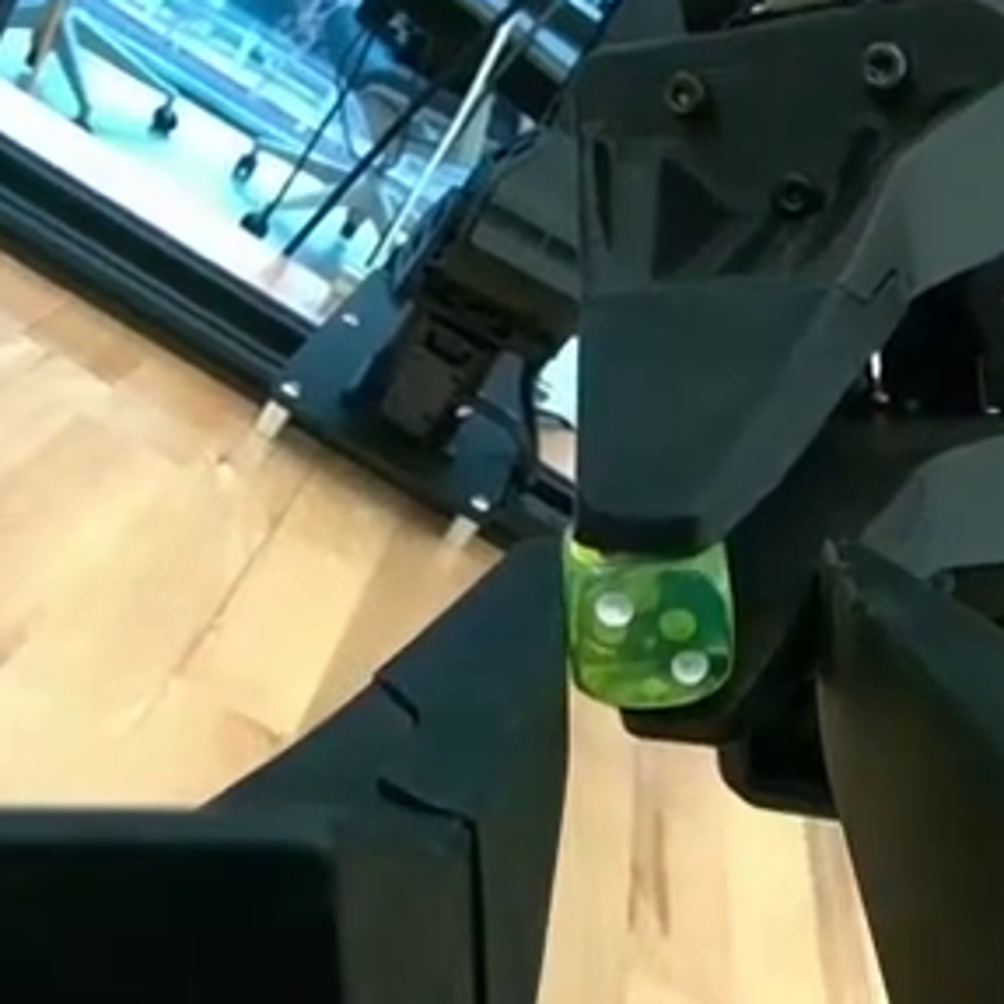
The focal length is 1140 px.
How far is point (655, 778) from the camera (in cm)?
50.9
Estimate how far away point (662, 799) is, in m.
0.50
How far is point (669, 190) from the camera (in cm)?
14.8
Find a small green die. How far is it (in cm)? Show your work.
Position in the image: (648, 631)
Opposite edges: (648, 557), (648, 708)
Size in pixels = 708 − 557 = 151 px
True size ≈ 1.4 cm
Depth = focal length × true size ÷ size in pixels = 1140 × 1.4 ÷ 151 = 10.6 cm
